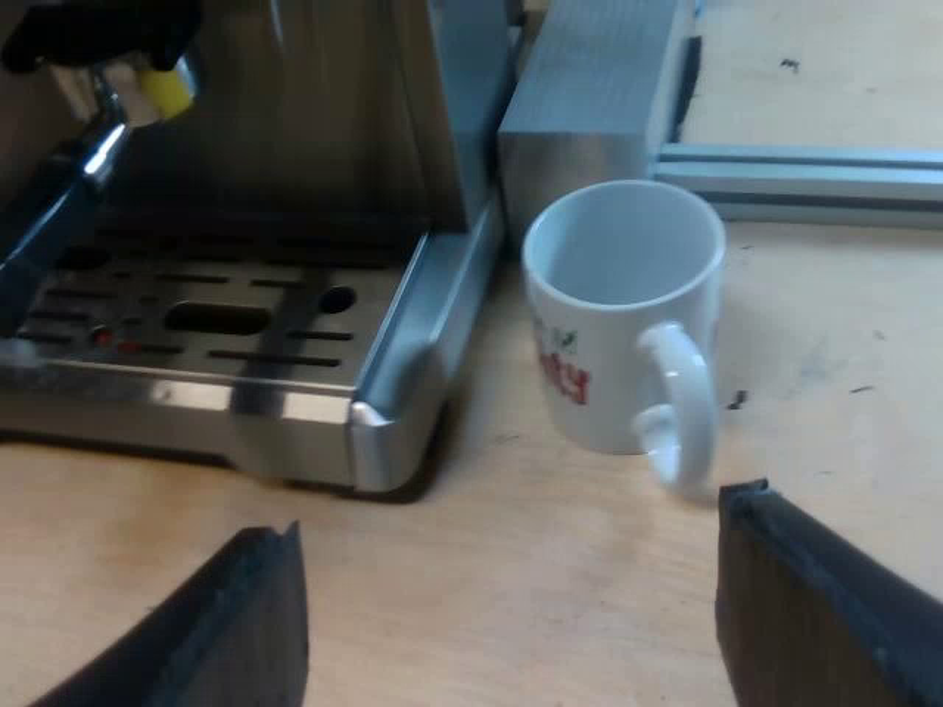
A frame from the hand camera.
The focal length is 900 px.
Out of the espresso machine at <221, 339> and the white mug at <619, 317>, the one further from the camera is the espresso machine.
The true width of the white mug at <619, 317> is 7.6 centimeters.
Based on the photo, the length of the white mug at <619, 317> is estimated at 12.2 centimeters.
